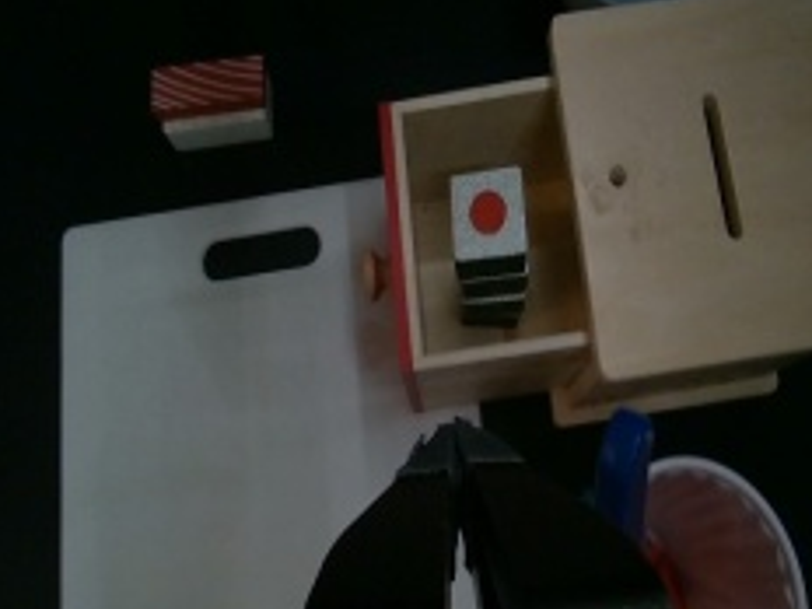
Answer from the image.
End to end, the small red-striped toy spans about 7.2cm.
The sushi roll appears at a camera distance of 27.0cm.
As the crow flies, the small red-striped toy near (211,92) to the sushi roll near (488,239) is 20.2cm.
